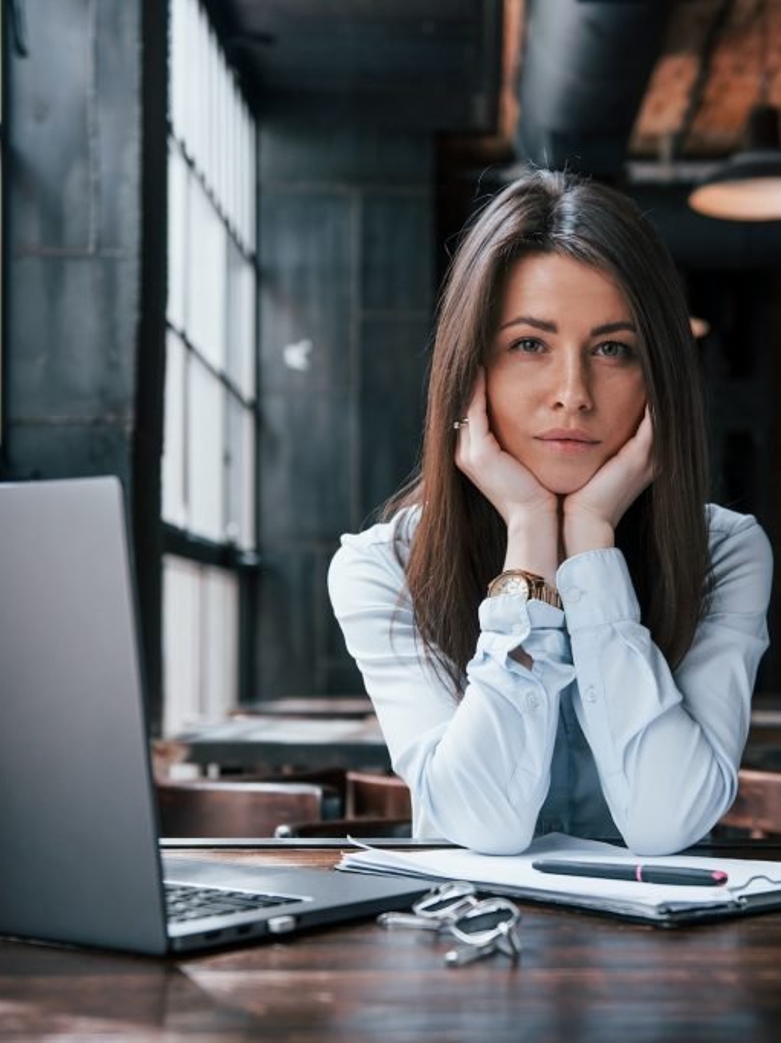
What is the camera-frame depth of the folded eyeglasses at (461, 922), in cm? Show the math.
Opposite edges: (378, 919), (520, 919)
Real size across the line of sight: about 9.2 cm
Apparent size = 520 - 378 = 142 px
Focal length: about 1480 px
Distance = focal length * real size / apparent size = 1480 * 9.2 / 142 = 95.9 cm
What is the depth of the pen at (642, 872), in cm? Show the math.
Opposite edges: (532, 865), (728, 879)
Real size across the line of sight: about 14.6 cm
Apparent size = sqrt((728 - 532)^2 + (879 - 865)^2) = 196 px
Distance = focal length * real size / apparent size = 1480 * 14.6 / 196 = 110.2 cm
